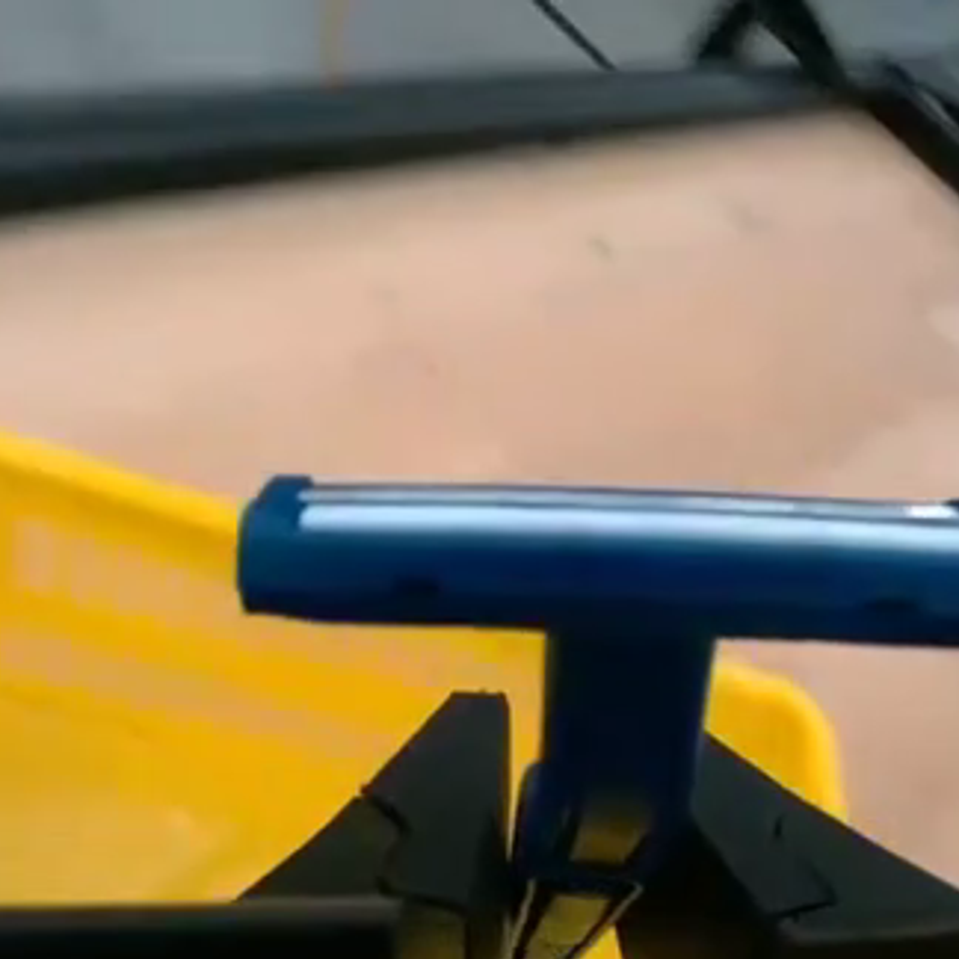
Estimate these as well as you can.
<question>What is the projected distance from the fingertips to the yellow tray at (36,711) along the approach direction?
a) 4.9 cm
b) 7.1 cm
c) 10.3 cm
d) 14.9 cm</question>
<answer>a)</answer>
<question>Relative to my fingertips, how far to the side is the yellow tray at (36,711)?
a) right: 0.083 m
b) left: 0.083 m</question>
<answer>b)</answer>
